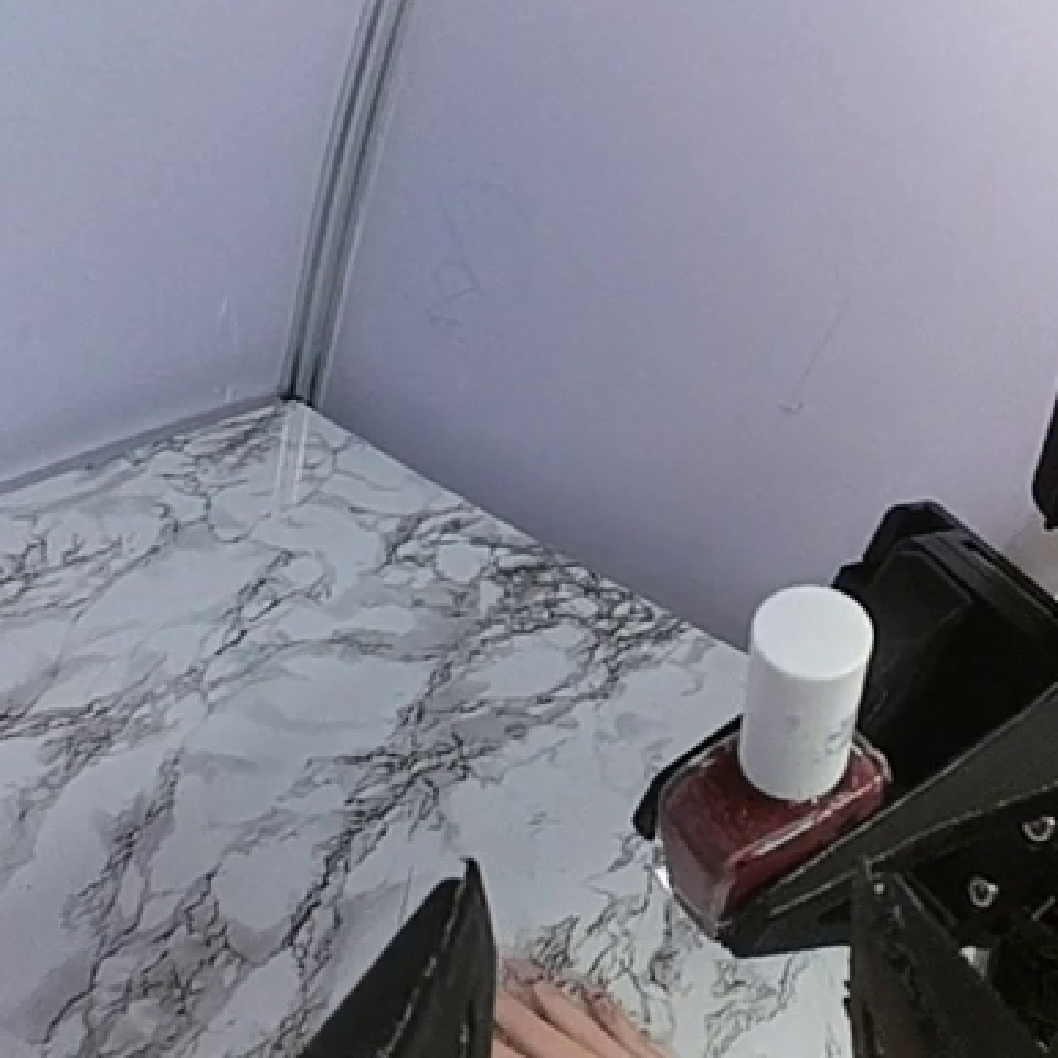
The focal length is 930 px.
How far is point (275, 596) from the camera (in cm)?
57.2
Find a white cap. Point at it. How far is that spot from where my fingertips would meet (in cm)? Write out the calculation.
Where the fingertips would meet: pixel (670, 922), depth ~ 9.3 cm
White cap: pixel (812, 640), depth ~ 11.8 cm
Ahead = object depth - fingertip depth = 11.8 - 9.3 = 2.5 cm
Right of the fingertips ~ 1.9 cm
Down from the fingertips ~ -2.7 cm
Straight-line distance = sqrt(ahead**2 + right**2 + down**2) = sqrt(2.5**2 + 1.9**2 + (-2.7)**2) = 4.1 cm
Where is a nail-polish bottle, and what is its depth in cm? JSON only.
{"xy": [763, 798], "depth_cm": 13.3}
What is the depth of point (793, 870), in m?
0.14
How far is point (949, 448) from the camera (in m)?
0.65
